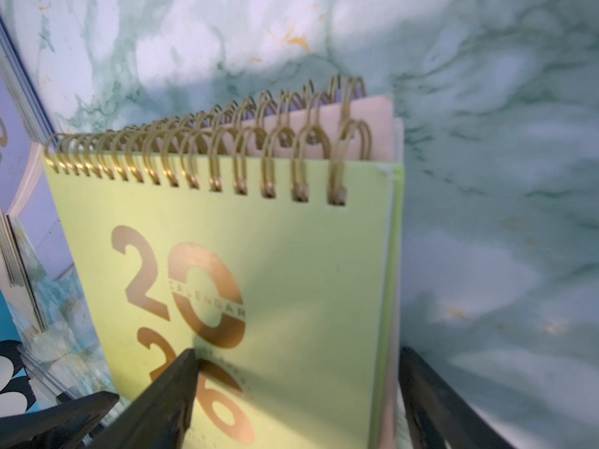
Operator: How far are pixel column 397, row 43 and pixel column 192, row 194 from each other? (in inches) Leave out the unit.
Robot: 3
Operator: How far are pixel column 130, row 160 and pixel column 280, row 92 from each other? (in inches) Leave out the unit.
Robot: 2
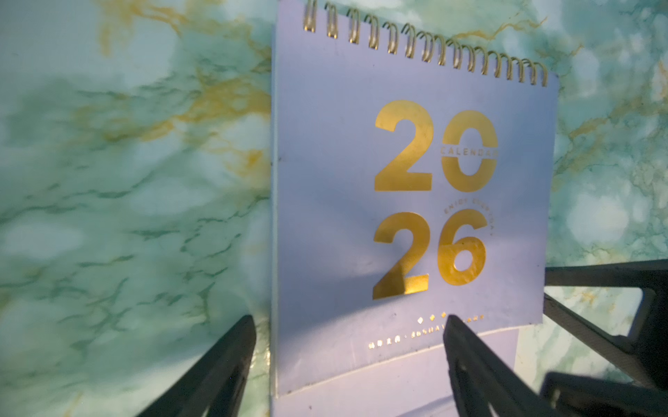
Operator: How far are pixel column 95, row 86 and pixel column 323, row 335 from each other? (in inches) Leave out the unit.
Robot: 5
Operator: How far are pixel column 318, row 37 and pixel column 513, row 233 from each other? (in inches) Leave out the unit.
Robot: 6
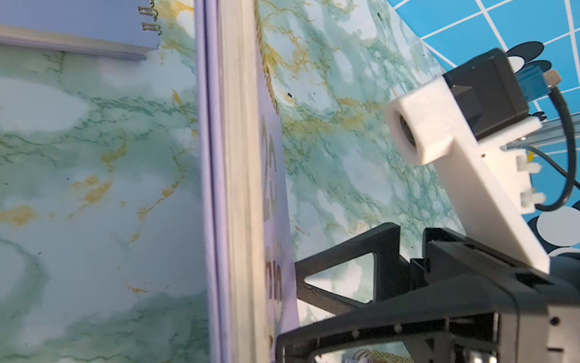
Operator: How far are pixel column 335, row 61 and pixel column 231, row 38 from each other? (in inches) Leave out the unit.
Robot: 11
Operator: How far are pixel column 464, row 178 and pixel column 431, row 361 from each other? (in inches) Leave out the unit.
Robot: 3
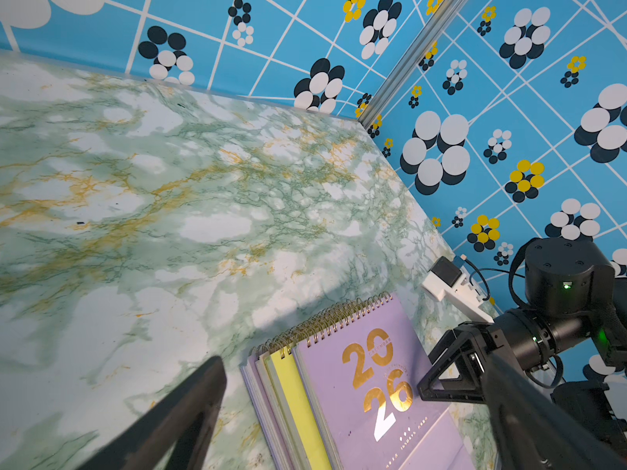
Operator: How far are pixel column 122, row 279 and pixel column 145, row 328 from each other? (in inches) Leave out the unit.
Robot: 2
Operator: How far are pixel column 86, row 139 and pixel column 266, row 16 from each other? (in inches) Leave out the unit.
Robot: 14
